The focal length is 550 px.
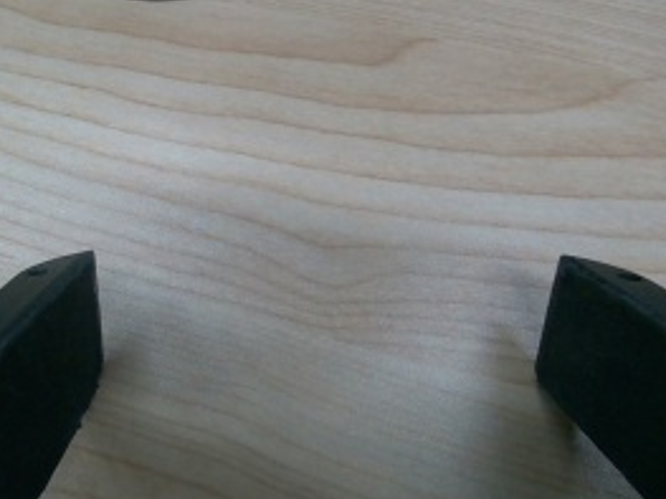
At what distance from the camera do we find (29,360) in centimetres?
6.3

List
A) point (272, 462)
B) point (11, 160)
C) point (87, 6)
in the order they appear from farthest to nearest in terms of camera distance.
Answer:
1. point (87, 6)
2. point (11, 160)
3. point (272, 462)

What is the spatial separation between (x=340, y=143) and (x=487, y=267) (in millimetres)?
42

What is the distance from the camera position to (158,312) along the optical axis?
102 mm

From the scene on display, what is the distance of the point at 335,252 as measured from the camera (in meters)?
0.11

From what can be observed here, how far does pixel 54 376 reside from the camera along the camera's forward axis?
0.07 meters

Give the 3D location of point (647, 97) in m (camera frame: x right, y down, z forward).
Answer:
(0.074, -0.036, 0.141)

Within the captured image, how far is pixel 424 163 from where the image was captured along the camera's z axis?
0.13 metres

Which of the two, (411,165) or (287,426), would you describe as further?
(411,165)

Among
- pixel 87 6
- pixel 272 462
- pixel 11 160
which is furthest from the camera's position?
pixel 87 6

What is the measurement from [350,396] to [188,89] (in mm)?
81

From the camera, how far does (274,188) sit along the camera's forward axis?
11.9cm

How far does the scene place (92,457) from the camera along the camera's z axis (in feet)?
0.29

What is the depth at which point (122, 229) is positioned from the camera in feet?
0.36

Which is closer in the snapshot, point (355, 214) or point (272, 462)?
point (272, 462)

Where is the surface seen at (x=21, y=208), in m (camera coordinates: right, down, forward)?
(-0.066, -0.009, 0.110)

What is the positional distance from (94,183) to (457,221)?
78mm

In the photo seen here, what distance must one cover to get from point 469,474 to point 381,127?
2.97 inches

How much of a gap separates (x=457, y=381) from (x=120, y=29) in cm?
11.8

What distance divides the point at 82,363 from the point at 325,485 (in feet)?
0.14

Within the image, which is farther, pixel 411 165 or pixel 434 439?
pixel 411 165

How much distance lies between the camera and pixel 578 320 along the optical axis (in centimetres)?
8.5

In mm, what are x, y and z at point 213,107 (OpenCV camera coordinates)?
(-28, -34, 128)
